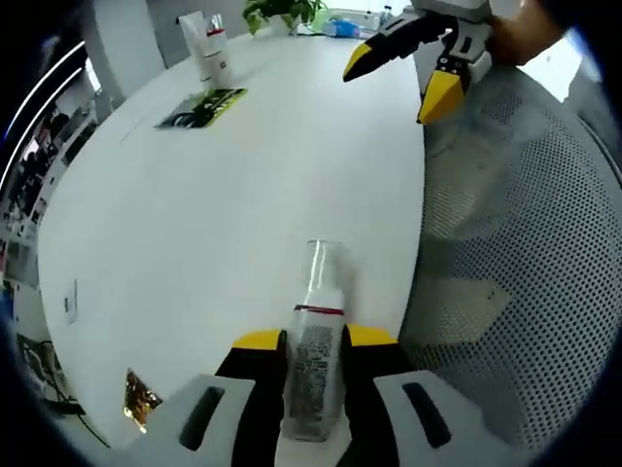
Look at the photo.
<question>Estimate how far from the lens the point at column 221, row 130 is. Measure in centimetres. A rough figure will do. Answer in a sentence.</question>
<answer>Seen from the camera, the point at column 221, row 130 lies at a depth of 22 centimetres.</answer>
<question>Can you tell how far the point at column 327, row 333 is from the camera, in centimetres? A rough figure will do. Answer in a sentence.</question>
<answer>In camera coordinates, the point at column 327, row 333 has a depth of 10 centimetres.</answer>
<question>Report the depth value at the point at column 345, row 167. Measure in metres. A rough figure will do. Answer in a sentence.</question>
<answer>In this image, the depth of the point at column 345, row 167 is roughly 0.18 metres.</answer>
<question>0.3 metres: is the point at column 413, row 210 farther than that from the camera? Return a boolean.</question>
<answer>False</answer>
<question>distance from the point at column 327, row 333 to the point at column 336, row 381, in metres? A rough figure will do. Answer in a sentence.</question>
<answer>The point at column 327, row 333 and the point at column 336, row 381 sit about 0.03 metres from each other.</answer>
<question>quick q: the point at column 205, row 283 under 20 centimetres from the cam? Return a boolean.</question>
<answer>True</answer>
